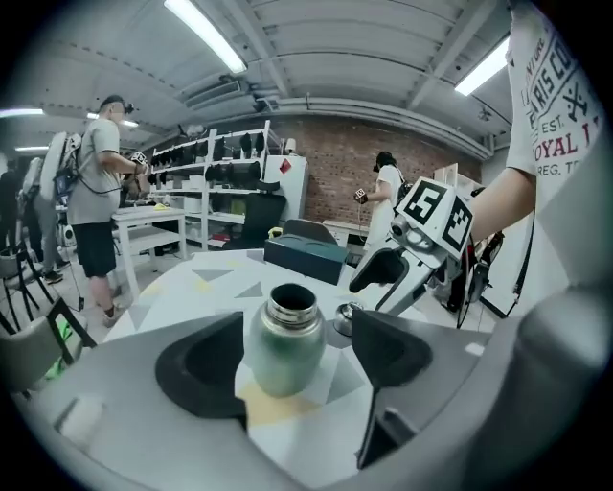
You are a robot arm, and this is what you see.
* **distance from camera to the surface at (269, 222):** 171.3 centimeters.
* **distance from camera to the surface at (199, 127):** 183.6 centimeters.
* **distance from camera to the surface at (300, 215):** 198.3 centimeters.
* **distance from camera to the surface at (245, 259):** 44.6 centimeters.
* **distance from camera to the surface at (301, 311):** 10.2 centimeters.
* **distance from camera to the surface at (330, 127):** 202.6 centimeters.
